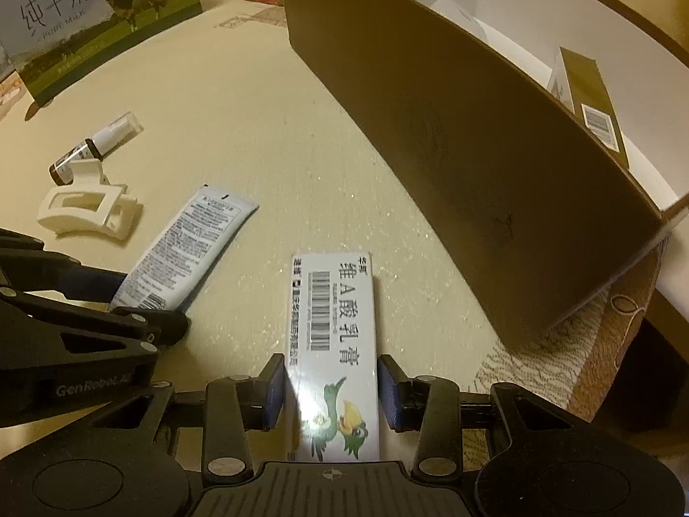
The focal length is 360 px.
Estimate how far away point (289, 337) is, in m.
0.136
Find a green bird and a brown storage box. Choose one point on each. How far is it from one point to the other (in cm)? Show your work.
Green bird: at (330, 415), depth ~ 12.2 cm
Brown storage box: at (453, 135), depth ~ 14.0 cm
Difference across the image ~ 12.2 cm
Depth difference = 14.0 - 12.2 = 1.8 cm
Straight-line distance = sqrt(difference across the image**2 + depth difference**2) = sqrt(12.2**2 + 1.8**2) = 12.3 cm
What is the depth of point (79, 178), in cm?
20.8
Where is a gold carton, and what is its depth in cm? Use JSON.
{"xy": [593, 97], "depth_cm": 17.0}
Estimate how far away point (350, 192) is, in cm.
21.8
